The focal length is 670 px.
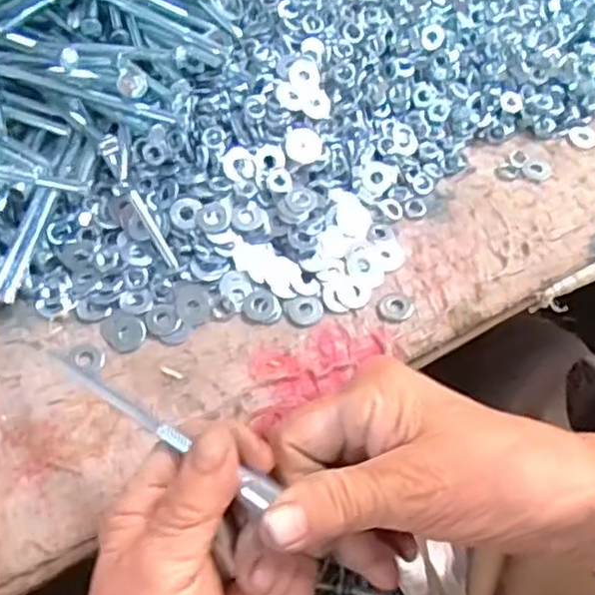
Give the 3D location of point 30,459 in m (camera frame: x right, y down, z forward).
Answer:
(-0.130, 0.079, 0.327)

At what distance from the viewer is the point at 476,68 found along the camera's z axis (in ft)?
1.430

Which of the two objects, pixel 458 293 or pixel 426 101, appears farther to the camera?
pixel 426 101

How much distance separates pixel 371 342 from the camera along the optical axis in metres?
0.354

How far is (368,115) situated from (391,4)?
0.255 ft

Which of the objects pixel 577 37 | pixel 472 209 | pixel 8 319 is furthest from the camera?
pixel 577 37

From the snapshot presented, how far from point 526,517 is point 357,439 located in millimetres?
65

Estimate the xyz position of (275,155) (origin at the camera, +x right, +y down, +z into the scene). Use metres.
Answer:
(-0.013, -0.083, 0.389)

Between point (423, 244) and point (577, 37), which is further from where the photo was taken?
point (577, 37)

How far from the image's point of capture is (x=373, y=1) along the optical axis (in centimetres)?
42.4

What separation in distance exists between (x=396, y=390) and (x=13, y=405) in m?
0.202

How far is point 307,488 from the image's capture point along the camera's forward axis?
0.240m

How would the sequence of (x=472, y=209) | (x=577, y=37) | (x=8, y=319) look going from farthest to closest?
(x=577, y=37) > (x=472, y=209) > (x=8, y=319)

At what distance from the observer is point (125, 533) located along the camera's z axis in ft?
0.842

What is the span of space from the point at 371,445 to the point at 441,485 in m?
0.031

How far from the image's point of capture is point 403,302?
367 mm

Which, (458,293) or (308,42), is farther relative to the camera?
(308,42)

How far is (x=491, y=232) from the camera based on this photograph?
1.286 feet

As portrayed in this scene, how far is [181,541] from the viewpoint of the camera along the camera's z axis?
239 mm

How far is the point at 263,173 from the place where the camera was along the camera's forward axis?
0.387m

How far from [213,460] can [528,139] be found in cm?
30.4

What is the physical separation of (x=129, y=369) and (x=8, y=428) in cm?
6.5

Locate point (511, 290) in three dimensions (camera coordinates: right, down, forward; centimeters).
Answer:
(11.9, -0.4, 37.2)
